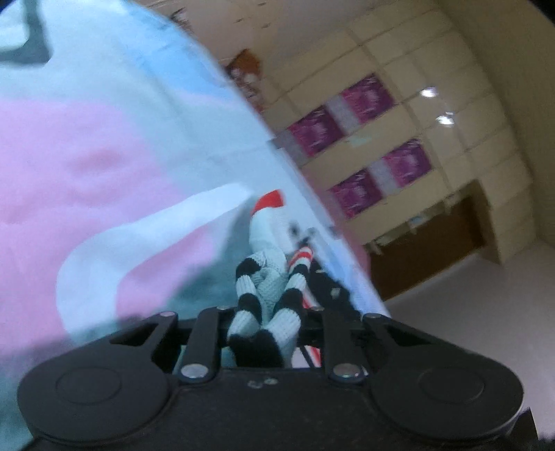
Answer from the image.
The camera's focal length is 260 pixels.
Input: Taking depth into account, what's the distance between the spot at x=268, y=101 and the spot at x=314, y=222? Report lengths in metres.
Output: 2.16
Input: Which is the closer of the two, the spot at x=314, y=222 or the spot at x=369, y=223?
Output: spot at x=314, y=222
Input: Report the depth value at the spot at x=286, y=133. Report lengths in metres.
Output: 2.33
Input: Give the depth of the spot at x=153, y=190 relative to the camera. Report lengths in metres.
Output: 0.14
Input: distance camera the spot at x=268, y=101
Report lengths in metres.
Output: 2.21
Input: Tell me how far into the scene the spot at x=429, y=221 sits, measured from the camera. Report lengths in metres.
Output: 2.67
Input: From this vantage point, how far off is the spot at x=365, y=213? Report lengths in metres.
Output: 2.57
